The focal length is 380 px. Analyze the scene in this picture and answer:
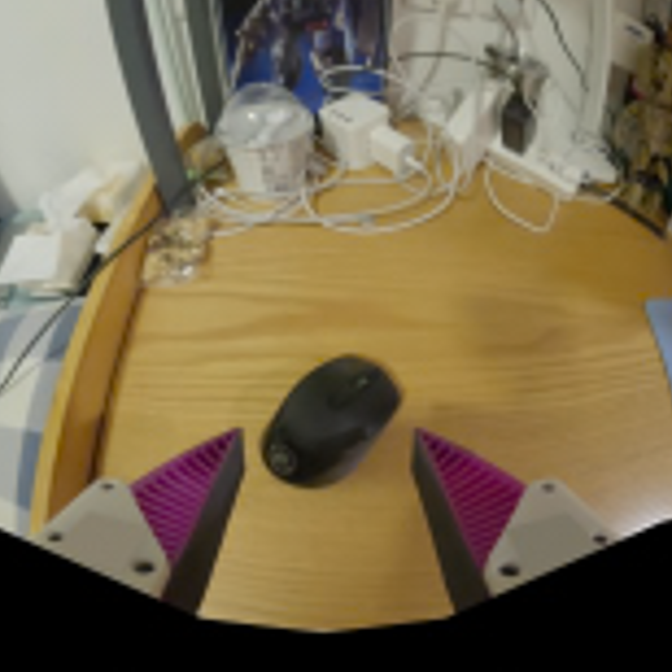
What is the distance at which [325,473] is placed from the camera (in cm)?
22.2

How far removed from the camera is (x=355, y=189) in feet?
1.261

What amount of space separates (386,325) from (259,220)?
16.3 centimetres

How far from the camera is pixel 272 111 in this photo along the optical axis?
0.302 metres

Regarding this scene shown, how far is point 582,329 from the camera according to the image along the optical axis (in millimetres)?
293

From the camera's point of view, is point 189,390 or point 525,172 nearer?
point 189,390

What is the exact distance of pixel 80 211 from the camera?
0.452m

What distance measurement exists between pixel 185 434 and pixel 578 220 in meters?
0.452

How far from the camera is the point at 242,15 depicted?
0.287m

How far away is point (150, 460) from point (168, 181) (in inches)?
10.20

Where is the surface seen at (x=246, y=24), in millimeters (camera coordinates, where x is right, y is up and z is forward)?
(-95, 329, 297)

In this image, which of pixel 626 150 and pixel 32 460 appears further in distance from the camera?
pixel 626 150

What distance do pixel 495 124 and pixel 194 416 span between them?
431mm

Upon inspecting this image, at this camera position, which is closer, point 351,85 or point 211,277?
point 211,277

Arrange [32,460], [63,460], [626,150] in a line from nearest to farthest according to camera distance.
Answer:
[63,460] → [32,460] → [626,150]

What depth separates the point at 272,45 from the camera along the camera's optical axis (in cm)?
32.3

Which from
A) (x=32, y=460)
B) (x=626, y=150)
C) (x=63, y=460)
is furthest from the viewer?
(x=626, y=150)

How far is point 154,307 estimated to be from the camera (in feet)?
1.033

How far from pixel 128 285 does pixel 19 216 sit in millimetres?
615

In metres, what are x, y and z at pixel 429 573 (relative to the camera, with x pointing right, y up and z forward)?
(0.061, -0.157, 0.206)

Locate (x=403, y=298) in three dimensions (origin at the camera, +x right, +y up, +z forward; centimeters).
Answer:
(5.6, 3.0, 31.3)

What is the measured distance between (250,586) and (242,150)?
1.162 feet

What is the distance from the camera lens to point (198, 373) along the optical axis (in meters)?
0.283
